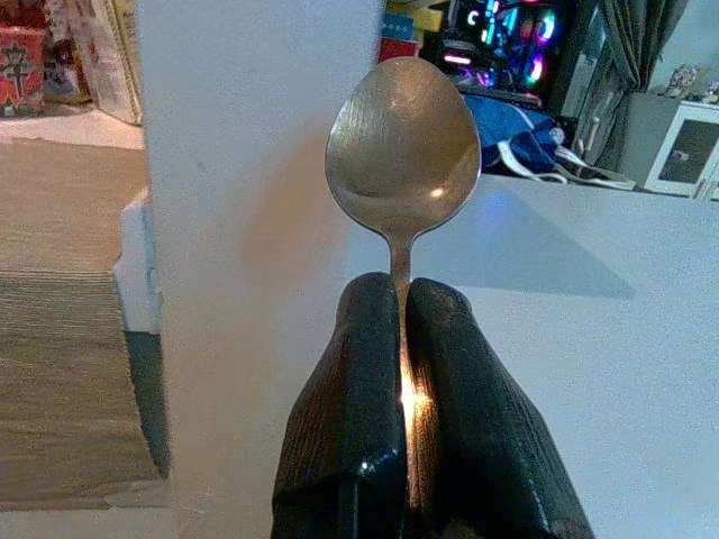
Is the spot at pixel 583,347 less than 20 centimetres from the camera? no
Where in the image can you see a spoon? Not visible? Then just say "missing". 403,139
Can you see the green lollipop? no
